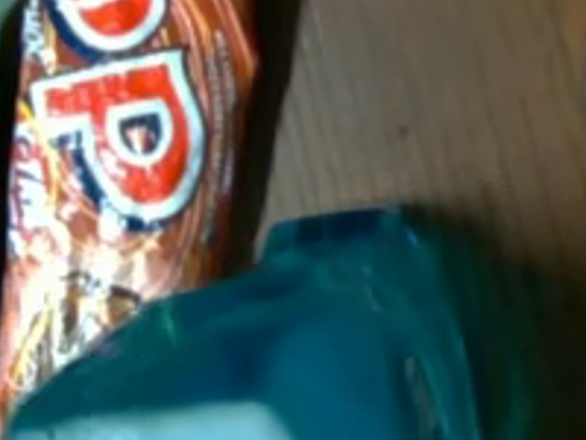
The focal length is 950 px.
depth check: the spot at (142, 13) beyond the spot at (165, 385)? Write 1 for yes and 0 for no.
1
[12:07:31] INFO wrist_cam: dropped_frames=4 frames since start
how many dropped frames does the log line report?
4 frames
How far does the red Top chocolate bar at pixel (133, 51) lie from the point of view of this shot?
18.0 cm
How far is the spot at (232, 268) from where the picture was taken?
19.8 cm
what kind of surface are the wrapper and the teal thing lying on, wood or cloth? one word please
wood
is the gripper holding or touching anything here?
can't tell, no gripper clearly visible
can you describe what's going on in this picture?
it's a blurry close-up of a brown, shiny snack wrapper with big red letters edged in white and dark blue, on the left side. a glossy teal object covers the bottom part of the view and overlaps the wrapper. behind them is a brownish wood-grain surface with some dark shadows.
